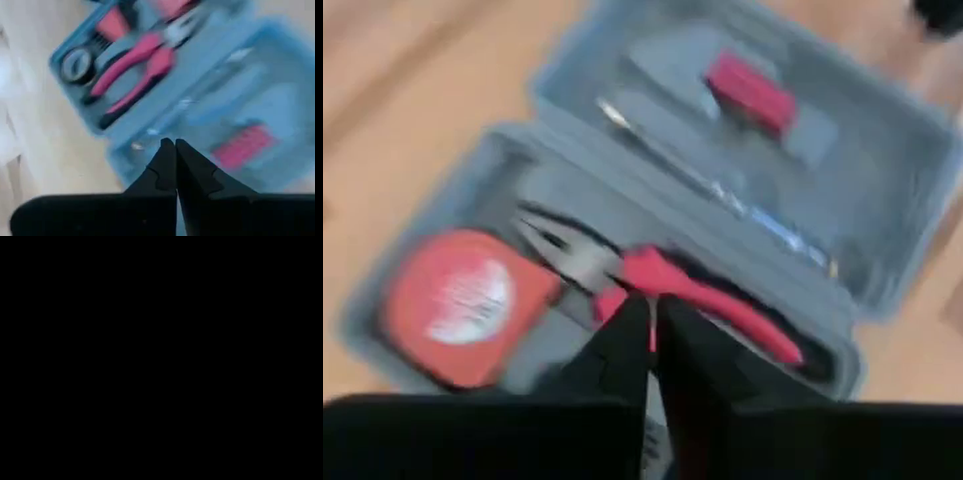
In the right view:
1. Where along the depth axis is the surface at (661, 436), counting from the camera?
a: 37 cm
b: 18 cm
b: 18 cm
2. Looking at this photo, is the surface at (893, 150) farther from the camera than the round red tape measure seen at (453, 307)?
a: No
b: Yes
b: Yes
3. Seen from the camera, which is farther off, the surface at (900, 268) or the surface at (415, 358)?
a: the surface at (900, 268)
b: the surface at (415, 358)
a: the surface at (900, 268)
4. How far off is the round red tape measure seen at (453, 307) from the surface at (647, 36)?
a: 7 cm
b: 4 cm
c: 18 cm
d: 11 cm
c: 18 cm
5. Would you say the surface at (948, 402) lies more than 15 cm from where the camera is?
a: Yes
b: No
a: Yes
